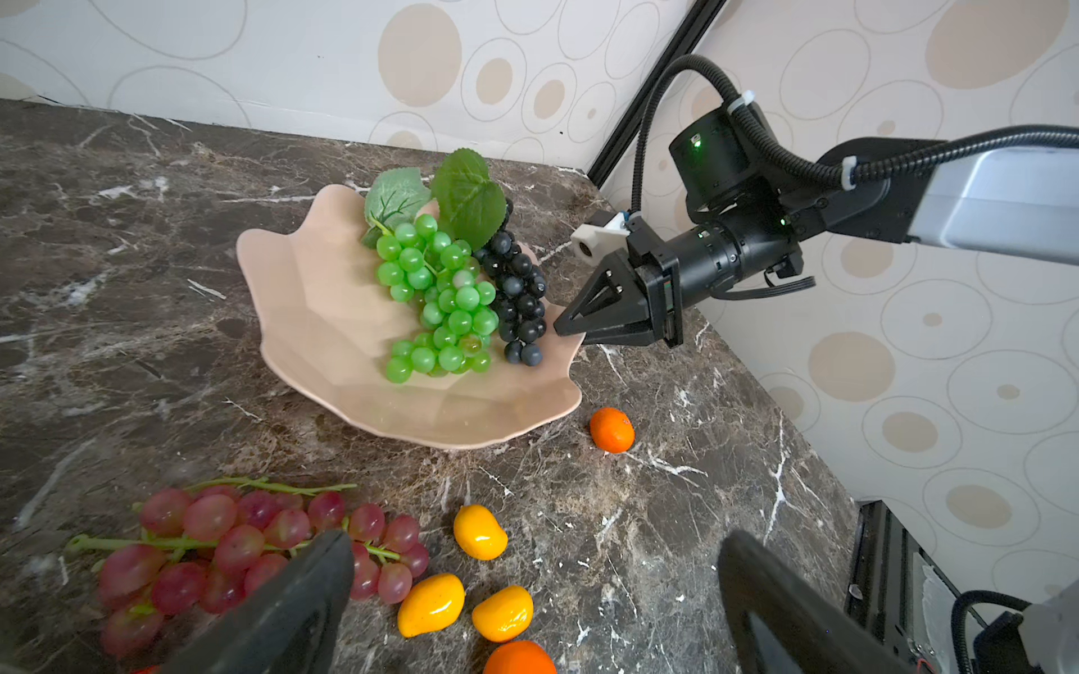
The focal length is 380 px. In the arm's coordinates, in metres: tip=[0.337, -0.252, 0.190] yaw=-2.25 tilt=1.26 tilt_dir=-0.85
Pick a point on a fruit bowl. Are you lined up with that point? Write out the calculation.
Fruit bowl: pixel (331, 319)
Where the gripper would land if lowered straight down: (380, 646)
Gap right in the picture ≈ -0.087 m
Gap up in the picture ≈ 0.175 m
Picture right, in the arm's axes = (cos(yaw), sin(yaw)) = (cos(-2.25), sin(-2.25)) = (-0.628, -0.778)
Picture up, in the arm's axes = (-sin(yaw), cos(yaw)) = (0.778, -0.628)
Move = gap right × picture right + gap up × picture up = -0.087 × (-0.628, -0.778) + 0.175 × (0.778, -0.628) = (0.191, -0.042) m
Target = tip + move = (0.337, -0.252) + (0.191, -0.042) = (0.528, -0.294) m
Length of the move = √(0.191² + (-0.042)²) = 0.196 m
Lined up (within 0.02 m)? 0.196 ≥ 0.02, so no
